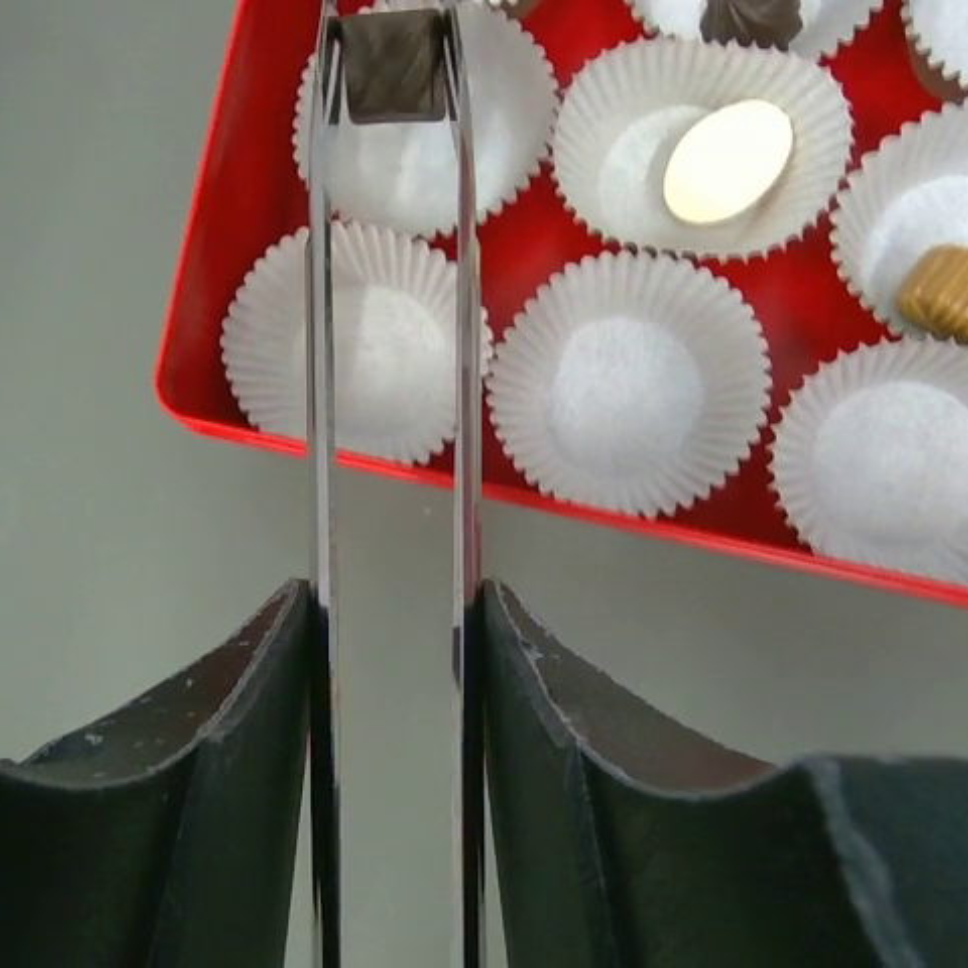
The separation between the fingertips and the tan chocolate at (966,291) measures 6.3 in.
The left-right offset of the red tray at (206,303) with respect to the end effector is 2.2 in to the left.
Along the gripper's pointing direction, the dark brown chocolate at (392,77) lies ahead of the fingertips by 3.3 in.
